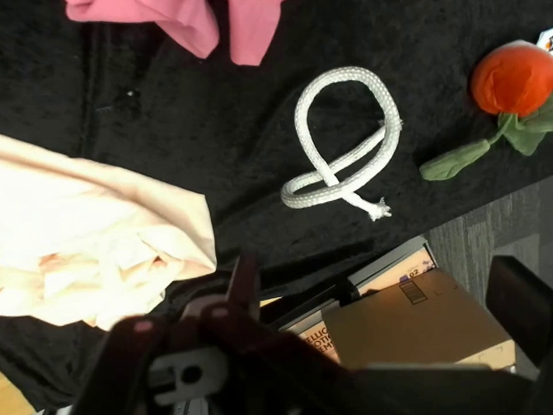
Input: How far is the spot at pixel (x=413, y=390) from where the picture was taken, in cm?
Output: 8.7 centimeters
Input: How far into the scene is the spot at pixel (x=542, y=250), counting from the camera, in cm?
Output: 182.2 centimeters
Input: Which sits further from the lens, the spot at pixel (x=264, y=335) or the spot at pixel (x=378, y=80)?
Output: the spot at pixel (x=378, y=80)
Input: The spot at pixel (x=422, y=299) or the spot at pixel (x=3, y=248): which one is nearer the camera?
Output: the spot at pixel (x=3, y=248)
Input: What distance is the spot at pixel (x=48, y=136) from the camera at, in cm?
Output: 43.2 centimeters
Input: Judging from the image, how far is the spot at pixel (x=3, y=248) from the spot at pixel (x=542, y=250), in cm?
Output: 199.5 centimeters
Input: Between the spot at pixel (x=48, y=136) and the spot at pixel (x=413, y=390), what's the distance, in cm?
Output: 44.2 centimeters
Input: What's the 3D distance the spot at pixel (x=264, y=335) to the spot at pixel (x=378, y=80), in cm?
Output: 39.8 centimeters
